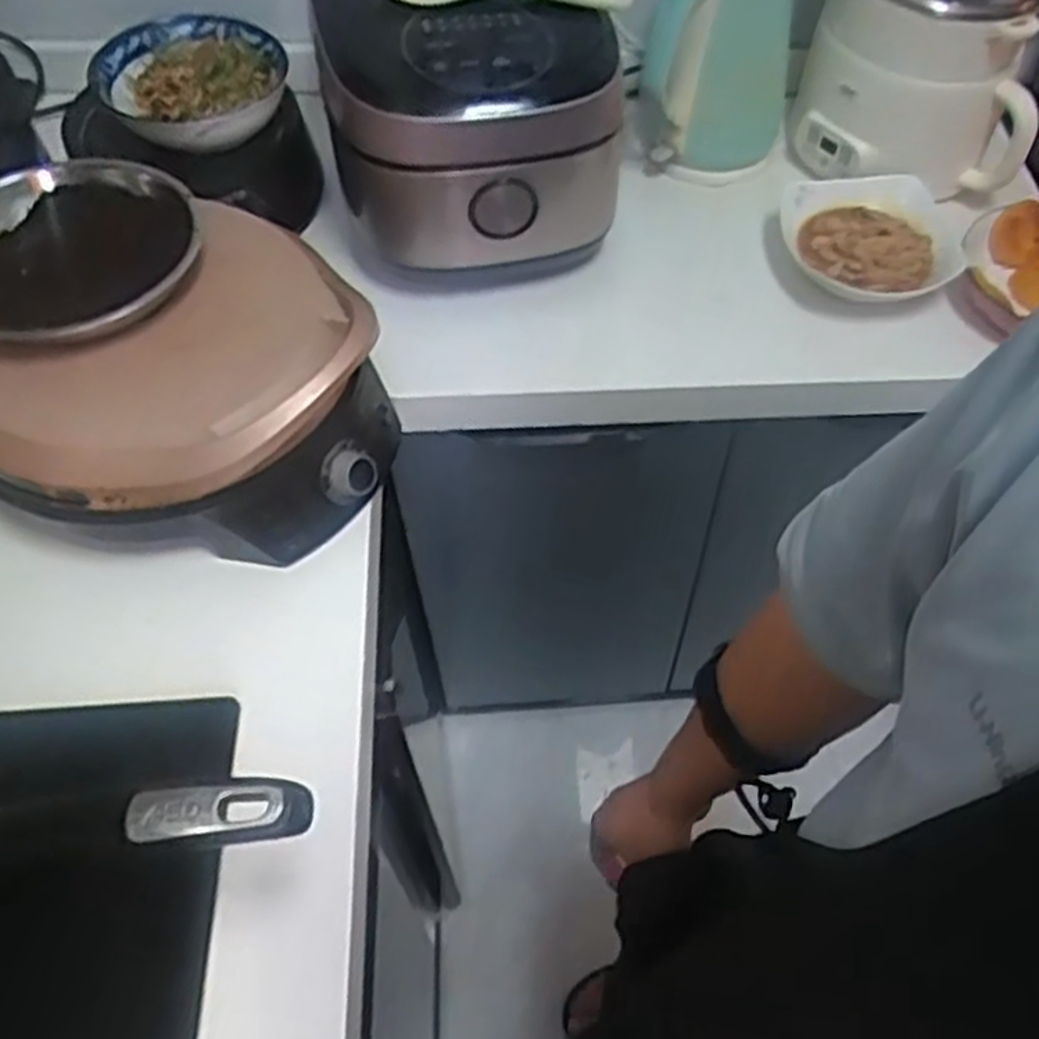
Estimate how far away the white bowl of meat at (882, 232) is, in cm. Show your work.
Edge pixels: (782, 239), (960, 240)
Actual span ≈ 18.1 cm
Apparent span = √((960 − 782)² + (240 − 239)²) = 178 px
Focal length ≈ 930 px
Distance from the camera = focal length × actual span / apparent span = 930 × 18.1 / 178 = 94.6 cm
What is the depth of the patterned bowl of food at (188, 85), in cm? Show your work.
Edge pixels: (87, 84), (287, 84)
Actual span ≈ 18.6 cm
Apparent span = 287 − 87 = 200 px
Distance from the camera = focal length × actual span / apparent span = 930 × 18.6 / 200 = 86.5 cm
